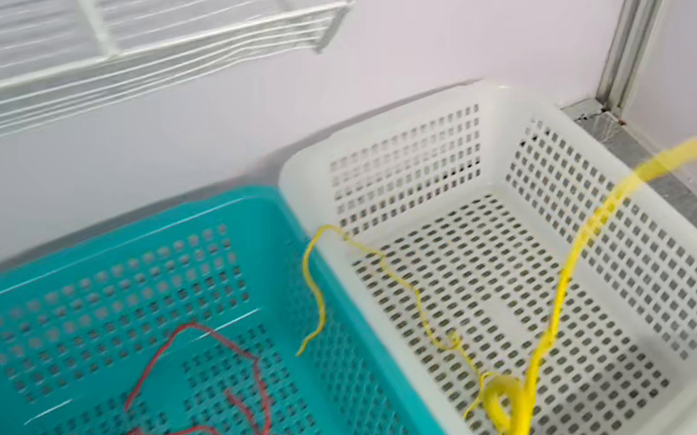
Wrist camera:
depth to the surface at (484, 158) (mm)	605
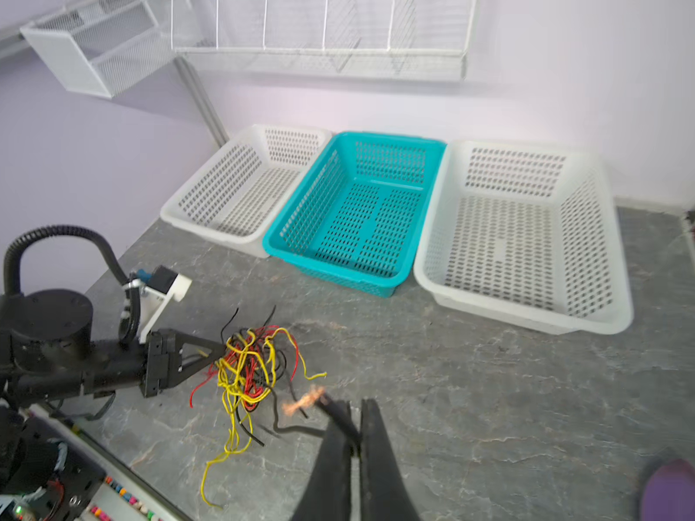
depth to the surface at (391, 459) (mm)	70
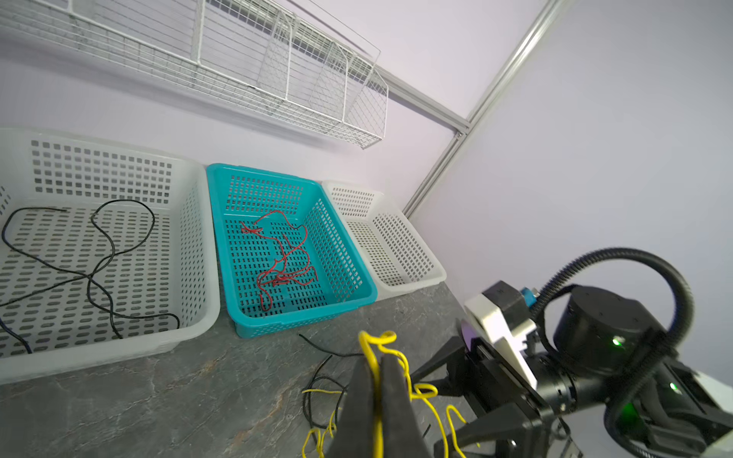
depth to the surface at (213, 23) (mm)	429
